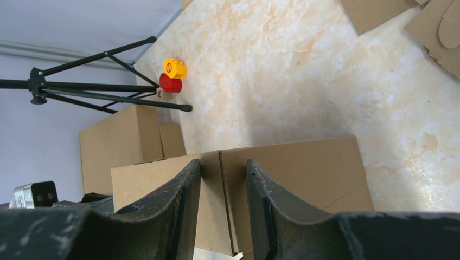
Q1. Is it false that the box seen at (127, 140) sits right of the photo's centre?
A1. yes

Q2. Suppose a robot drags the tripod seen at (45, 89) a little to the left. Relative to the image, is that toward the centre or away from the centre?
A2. away from the centre

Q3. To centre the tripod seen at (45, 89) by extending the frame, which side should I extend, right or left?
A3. left

